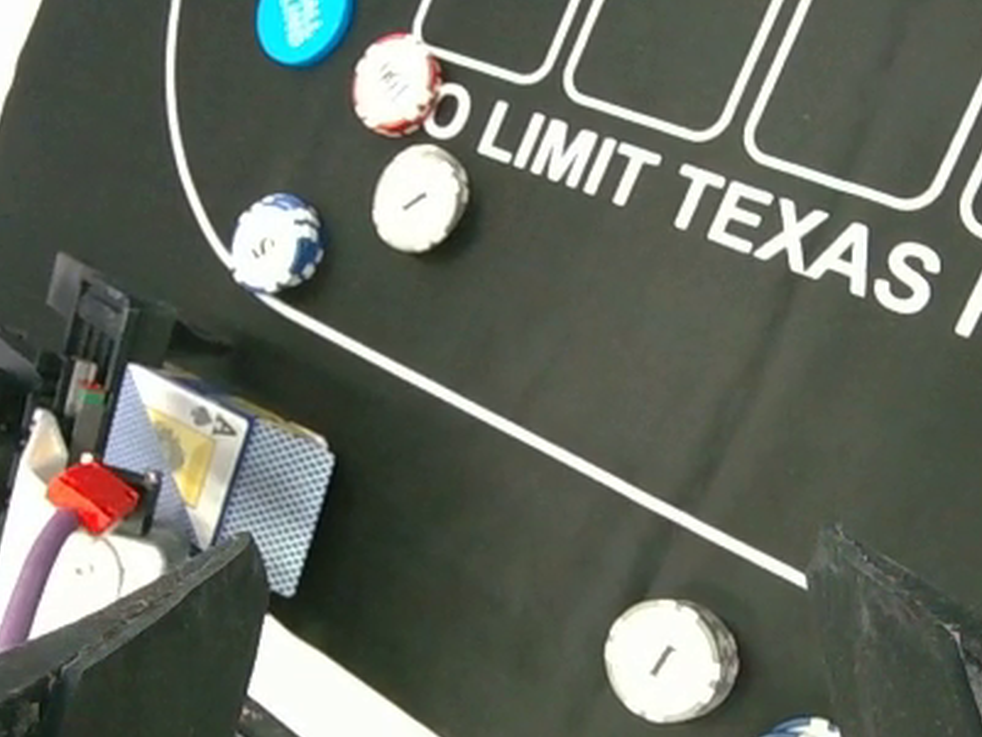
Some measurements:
Question: To place a cup beside the blue button near x=309, y=1 on the side away from the white chip near x=669, y=647, should it go left or right of the blue button near x=309, y=1 in the image? Answer in JSON.
Answer: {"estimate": "left"}

Question: After mirroring the image top-to-bottom, which would appear higher, the white chip near x=669, y=647 or the blue button near x=309, y=1? Answer in JSON.
Answer: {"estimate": "the white chip"}

